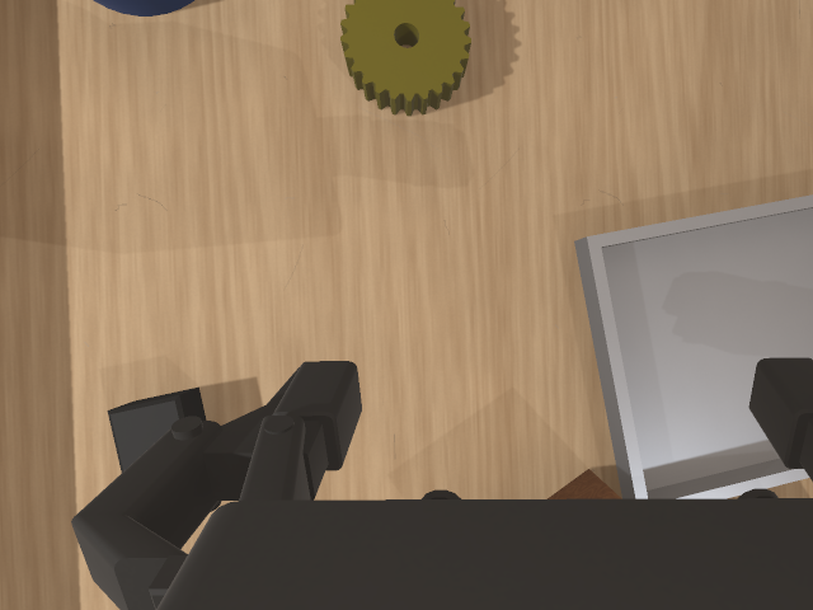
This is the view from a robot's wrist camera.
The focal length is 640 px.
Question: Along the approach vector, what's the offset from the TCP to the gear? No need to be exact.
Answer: 11 cm

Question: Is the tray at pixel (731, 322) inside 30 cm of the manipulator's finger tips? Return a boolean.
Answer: true

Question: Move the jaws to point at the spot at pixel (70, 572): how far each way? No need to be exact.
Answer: left 16 cm; down 10 cm

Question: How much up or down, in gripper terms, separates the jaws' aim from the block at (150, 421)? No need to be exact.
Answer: down 5 cm

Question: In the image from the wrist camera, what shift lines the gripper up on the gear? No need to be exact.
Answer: left 4 cm; up 5 cm

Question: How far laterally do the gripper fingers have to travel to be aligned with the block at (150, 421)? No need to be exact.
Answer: left 12 cm

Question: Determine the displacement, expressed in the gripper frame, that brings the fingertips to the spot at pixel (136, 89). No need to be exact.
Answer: left 13 cm; up 4 cm; forward 12 cm

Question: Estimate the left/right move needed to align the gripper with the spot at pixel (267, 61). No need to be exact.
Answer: left 9 cm

